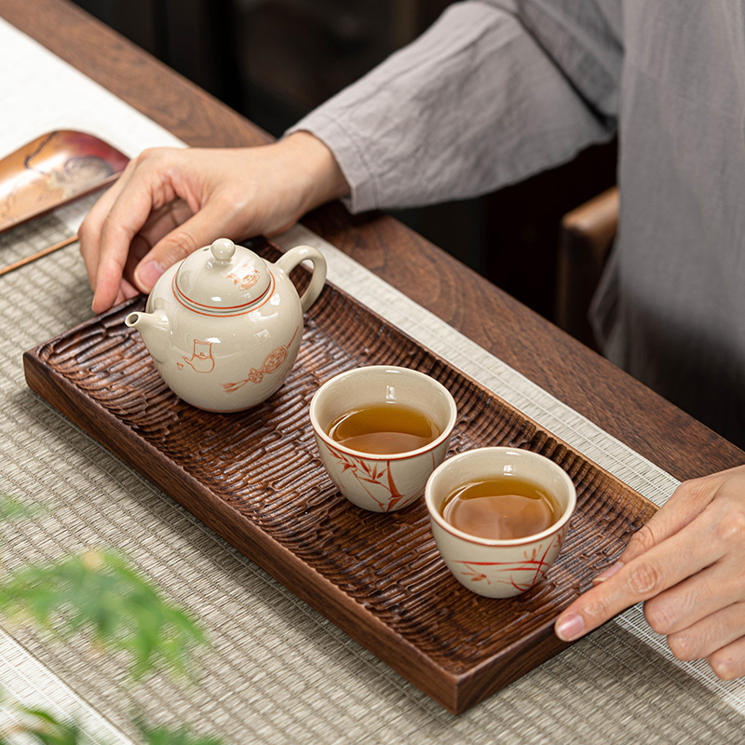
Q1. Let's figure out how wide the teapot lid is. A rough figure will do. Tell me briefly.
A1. Best guess: 5 cm.

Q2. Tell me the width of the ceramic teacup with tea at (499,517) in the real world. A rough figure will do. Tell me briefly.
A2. I'd put it at 7 cm.

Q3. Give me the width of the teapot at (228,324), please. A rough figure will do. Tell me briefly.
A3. 10 cm, roughly.

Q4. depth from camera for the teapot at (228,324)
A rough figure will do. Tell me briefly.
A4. It's roughly 73 cm from the lens.

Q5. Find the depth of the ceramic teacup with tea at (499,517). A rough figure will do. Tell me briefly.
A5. That's 67 cm.

